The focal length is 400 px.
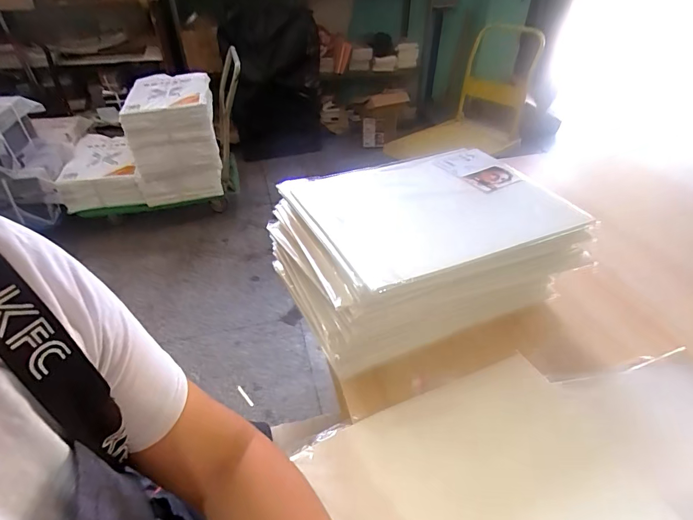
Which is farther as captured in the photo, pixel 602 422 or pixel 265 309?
pixel 265 309

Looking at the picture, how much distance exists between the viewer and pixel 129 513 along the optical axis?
0.774 feet

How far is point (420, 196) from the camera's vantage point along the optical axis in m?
0.618

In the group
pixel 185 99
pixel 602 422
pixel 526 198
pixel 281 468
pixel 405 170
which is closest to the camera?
pixel 281 468

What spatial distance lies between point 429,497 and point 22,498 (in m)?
0.408

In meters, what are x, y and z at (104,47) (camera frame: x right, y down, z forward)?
(-1.149, -1.007, 1.902)

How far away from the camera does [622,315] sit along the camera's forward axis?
0.631m

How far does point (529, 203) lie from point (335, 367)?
1.202 feet

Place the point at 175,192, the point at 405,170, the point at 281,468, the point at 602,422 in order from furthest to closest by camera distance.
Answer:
the point at 175,192 → the point at 405,170 → the point at 602,422 → the point at 281,468

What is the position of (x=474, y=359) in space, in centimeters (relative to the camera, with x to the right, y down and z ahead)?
(18.5, 14.3, 57.7)

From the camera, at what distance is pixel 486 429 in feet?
1.717

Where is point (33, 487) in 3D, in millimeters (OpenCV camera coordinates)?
(-147, 107, 189)

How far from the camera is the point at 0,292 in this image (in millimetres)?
187

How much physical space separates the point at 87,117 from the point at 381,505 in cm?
229.6

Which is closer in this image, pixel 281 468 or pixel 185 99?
pixel 281 468

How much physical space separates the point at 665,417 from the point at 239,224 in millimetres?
1923

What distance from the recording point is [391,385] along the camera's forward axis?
0.539m

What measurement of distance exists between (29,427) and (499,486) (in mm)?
473

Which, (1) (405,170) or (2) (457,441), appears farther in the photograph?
(1) (405,170)

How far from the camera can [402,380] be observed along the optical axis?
0.545 m

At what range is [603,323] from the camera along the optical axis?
2.064 feet

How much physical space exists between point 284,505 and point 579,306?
53.0 cm

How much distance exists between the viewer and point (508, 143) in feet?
8.627
